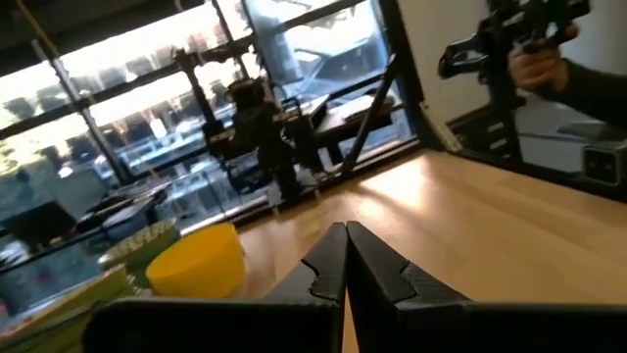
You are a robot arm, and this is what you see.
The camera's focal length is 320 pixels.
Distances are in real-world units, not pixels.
| point-to-point distance the point at [103, 106]–the point at [5, 126] | 0.82m |
| distance camera to the point at [124, 69] | 2.94m |
| true distance the point at [326, 44] to the point at [124, 69] | 1.98m |
| the point at [106, 221] depth estimate | 1.95m |
